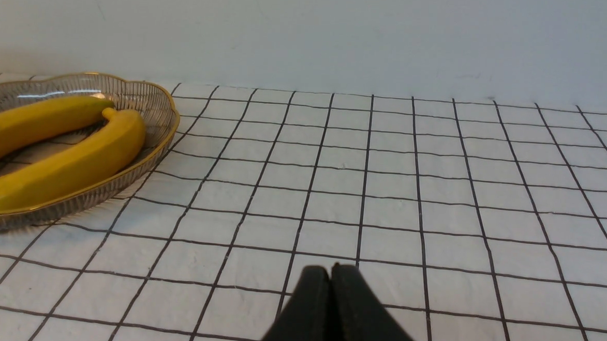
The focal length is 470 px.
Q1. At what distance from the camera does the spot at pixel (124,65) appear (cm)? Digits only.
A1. 60.2

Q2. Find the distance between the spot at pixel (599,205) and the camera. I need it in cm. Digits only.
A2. 39.9

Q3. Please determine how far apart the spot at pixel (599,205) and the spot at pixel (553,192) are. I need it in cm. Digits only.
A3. 3.7

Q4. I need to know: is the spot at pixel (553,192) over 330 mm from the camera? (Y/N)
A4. Y

